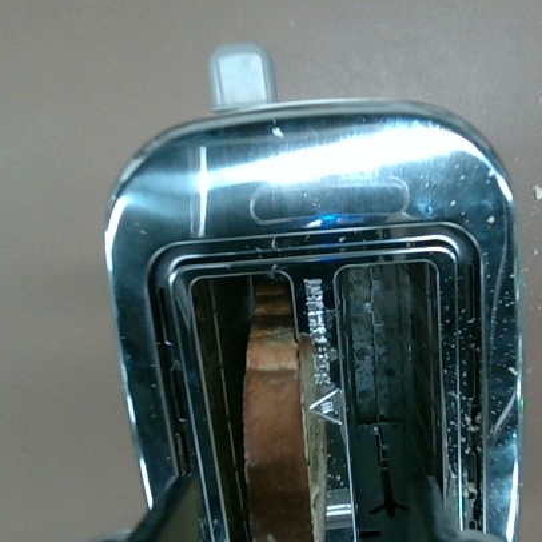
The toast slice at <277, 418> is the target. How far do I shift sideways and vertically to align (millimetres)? 7 millimetres to the left / 28 millimetres up
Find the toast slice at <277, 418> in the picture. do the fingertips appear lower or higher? lower
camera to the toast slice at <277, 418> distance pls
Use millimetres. around 156 millimetres
